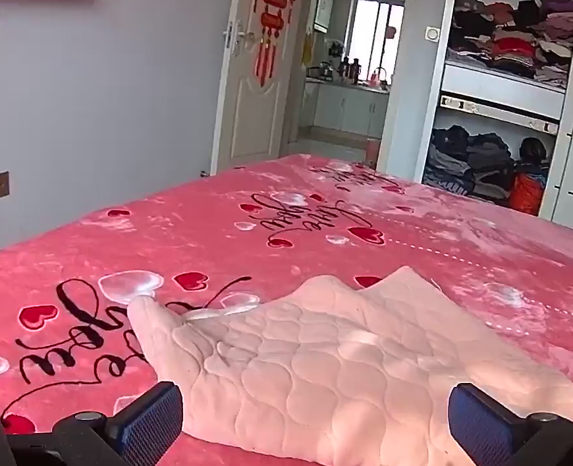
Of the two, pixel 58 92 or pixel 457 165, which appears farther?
pixel 457 165

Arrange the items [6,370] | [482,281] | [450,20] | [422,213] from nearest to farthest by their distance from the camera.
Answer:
1. [6,370]
2. [482,281]
3. [422,213]
4. [450,20]

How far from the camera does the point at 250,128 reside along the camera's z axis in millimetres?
2850

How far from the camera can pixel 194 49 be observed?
7.542 ft

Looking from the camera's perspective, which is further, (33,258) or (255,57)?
(255,57)

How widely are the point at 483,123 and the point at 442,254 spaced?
211.1 cm

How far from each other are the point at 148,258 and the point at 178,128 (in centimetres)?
204.2

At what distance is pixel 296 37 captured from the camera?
9.896 feet

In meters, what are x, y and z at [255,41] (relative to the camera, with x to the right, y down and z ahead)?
(-0.185, -1.072, 2.618)

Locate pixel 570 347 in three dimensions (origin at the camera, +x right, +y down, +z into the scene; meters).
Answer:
(0.258, 0.101, 0.386)

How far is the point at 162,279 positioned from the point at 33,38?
4.968 feet

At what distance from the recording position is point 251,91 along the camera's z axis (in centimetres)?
274.9

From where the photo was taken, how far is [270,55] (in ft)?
9.185

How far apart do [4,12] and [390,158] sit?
200.8 cm

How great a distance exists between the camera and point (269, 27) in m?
2.720

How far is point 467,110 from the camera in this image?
227.6 cm

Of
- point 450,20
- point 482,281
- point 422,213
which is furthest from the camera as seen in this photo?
point 450,20

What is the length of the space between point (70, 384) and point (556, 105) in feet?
8.066

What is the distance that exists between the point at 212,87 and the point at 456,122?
129.6 centimetres

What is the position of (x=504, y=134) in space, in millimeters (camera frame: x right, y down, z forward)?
(1145, -544, 2407)

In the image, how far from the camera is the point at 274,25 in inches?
108.25

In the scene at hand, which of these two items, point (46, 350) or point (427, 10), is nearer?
point (46, 350)

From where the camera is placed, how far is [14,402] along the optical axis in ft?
0.707
